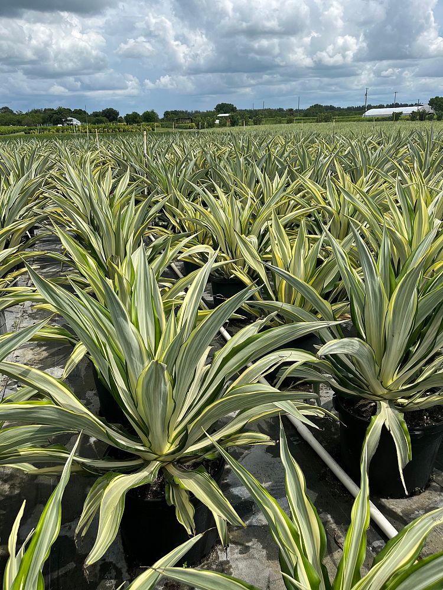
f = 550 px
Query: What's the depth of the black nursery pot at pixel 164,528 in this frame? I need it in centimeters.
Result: 151.6 cm
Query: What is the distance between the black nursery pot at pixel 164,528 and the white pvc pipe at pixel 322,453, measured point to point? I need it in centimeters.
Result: 63.8 cm
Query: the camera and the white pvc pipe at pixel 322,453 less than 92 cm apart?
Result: no
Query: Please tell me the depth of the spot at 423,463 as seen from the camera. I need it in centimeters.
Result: 175.0 cm
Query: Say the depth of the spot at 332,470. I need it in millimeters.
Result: 1832 mm
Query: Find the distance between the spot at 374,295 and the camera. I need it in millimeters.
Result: 1700 mm
